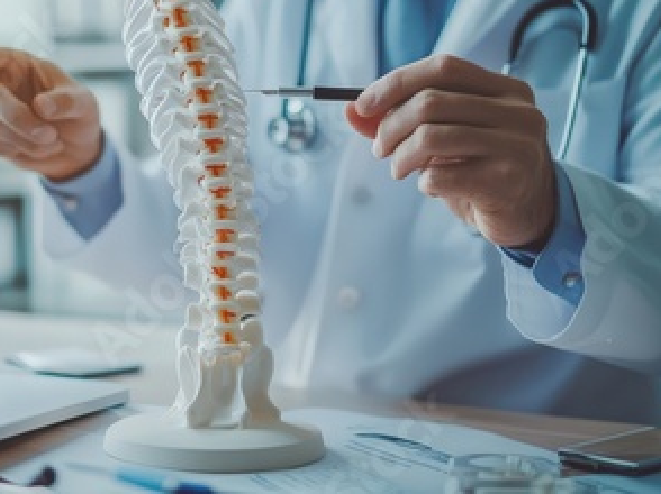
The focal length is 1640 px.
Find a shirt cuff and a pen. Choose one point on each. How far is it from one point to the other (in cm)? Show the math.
Shirt cuff: pixel (558, 248), depth ≈ 124.0 cm
Pen: pixel (313, 93), depth ≈ 119.0 cm
Offset in the image plane ≈ 22.0 cm
Depth offset = 124.0 - 119.0 = 5.0 cm
Distance = √(offset in the image plane² + depth offset²) = √(22.0² + 5.0²) = 22.6 cm
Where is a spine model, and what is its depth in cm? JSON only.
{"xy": [201, 171], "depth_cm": 116.0}
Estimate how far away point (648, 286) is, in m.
1.272
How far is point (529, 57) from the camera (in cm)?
153.9
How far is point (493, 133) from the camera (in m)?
1.155
